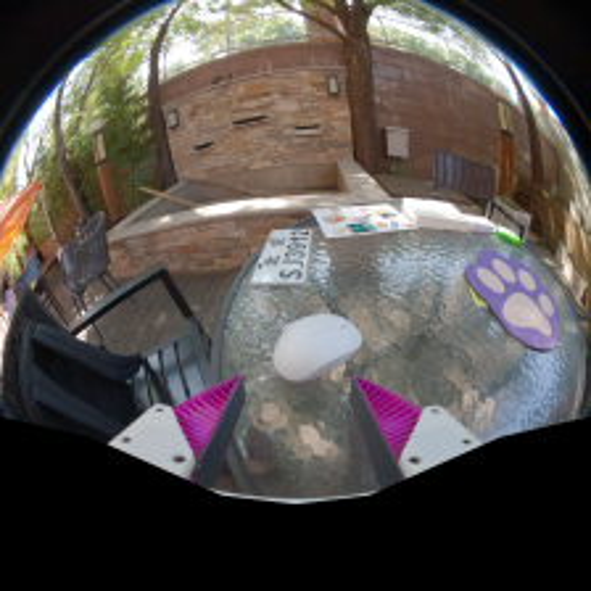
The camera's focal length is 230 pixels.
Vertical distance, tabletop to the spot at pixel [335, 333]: 30 mm
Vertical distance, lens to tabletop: 213 mm
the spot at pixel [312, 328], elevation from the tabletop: 33 mm
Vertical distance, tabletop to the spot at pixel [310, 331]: 33 mm
